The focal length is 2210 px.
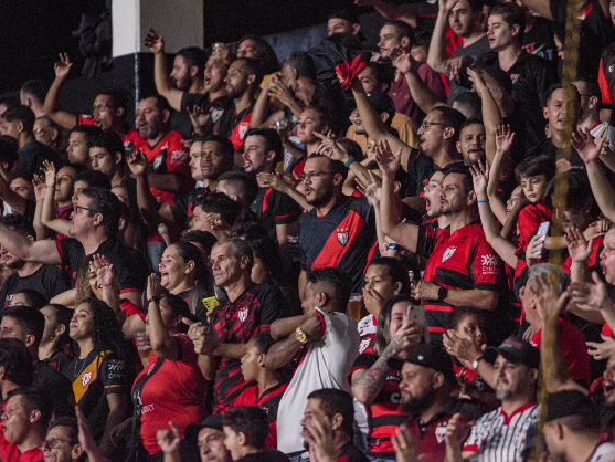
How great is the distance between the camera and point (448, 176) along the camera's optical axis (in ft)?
40.8

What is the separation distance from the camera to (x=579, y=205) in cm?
1154

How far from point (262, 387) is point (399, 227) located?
63.0 inches

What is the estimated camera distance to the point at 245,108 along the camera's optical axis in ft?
61.2

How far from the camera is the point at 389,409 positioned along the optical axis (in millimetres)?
10280

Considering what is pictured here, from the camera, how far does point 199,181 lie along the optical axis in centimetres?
1749

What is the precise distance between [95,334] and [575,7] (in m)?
4.64

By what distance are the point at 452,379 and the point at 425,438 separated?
421mm

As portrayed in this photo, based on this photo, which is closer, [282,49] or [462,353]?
[462,353]

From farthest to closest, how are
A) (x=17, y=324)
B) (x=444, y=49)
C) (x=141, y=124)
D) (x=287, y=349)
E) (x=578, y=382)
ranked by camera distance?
(x=141, y=124), (x=444, y=49), (x=17, y=324), (x=287, y=349), (x=578, y=382)

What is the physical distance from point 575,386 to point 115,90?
503 inches

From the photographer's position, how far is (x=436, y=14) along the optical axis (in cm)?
1942

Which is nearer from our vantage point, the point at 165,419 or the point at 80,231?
the point at 165,419

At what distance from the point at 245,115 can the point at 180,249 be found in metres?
5.13

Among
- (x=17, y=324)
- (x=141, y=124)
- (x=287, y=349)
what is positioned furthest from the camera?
(x=141, y=124)

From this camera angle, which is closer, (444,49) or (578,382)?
(578,382)

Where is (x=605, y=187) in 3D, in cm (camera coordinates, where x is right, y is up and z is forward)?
(151, 22, 1124)

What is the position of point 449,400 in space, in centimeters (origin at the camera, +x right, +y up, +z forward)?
(62, -74, 966)

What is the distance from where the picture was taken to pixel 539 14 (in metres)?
16.2

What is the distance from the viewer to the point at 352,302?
1306 centimetres

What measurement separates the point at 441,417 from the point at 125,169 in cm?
888

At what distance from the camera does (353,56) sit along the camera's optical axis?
702 inches

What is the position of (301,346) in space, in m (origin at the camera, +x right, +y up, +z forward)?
(-0.03, -0.58, 11.10)
